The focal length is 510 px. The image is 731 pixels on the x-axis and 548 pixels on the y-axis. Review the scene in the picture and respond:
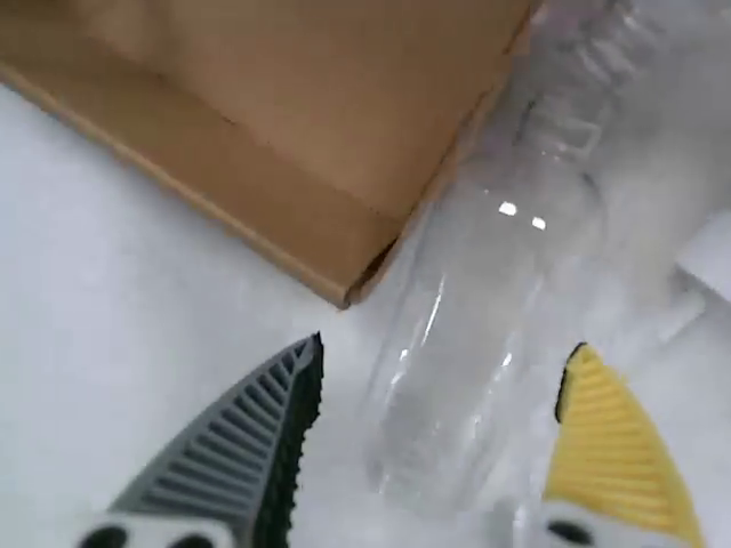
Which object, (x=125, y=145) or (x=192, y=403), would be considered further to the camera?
(x=192, y=403)

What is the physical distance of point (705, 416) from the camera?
151 millimetres

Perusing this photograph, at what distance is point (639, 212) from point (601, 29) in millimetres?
50

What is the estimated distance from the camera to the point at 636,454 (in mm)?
94

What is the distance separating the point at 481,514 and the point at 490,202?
110mm

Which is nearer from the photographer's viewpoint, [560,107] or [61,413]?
[560,107]

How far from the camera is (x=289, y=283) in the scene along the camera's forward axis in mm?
181

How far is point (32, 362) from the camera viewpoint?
23.5 centimetres

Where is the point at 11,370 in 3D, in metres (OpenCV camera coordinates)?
(-0.166, 0.044, 0.241)

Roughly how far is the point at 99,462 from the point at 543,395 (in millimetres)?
201

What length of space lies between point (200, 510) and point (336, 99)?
14.0 centimetres

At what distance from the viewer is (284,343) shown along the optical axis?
0.19m

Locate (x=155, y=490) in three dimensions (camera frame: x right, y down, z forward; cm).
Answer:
(-3.3, 3.4, 8.1)

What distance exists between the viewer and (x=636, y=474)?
9.0cm

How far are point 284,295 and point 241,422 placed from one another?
88mm

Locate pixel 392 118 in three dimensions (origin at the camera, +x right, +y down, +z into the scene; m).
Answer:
(0.008, -0.054, 0.175)

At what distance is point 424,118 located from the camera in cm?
17.1

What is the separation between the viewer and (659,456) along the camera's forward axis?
92 mm

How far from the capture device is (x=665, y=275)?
14.5cm

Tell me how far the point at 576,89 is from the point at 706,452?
0.11 m

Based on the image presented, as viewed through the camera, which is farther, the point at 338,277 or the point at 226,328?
the point at 226,328
